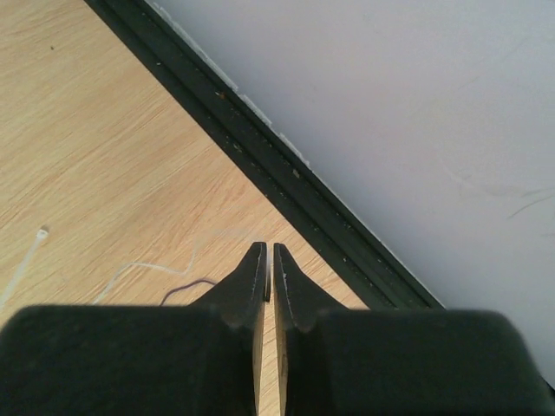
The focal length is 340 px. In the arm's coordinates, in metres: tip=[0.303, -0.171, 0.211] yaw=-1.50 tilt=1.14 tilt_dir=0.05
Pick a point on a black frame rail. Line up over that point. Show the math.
Black frame rail: pixel (286, 173)
Going straight down, the gripper lands at: (265, 279)
Error right in the image ≈ 0.024 m
Error up in the image ≈ 0.123 m
Image right, in the arm's axes = (cos(yaw), sin(yaw)) = (cos(-1.50), sin(-1.50)) = (0.071, -0.997)
Image up, in the arm's axes = (-sin(yaw), cos(yaw)) = (0.997, 0.071)
Move = error right × image right + error up × image up = 0.024 × (0.071, -0.997) + 0.123 × (0.997, 0.071) = (0.124, -0.015) m
Target = tip + move = (0.303, -0.171) + (0.124, -0.015) = (0.427, -0.186) m
Distance to move = √(0.124² + (-0.015)²) = 0.125 m
Lined up before the move (within 0.02 m)? 0.125 ≥ 0.02, so no
